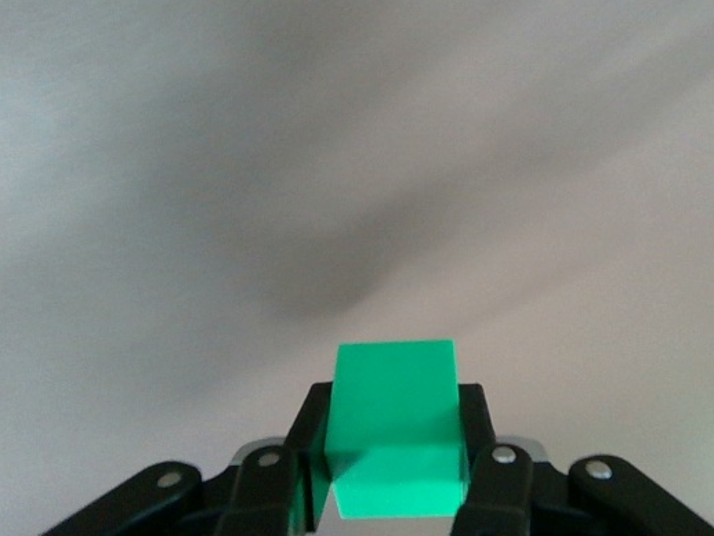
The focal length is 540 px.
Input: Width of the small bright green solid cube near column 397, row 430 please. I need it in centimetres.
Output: About 3.4 cm.
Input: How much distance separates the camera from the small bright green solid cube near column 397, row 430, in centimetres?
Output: Approximately 13.6 cm.
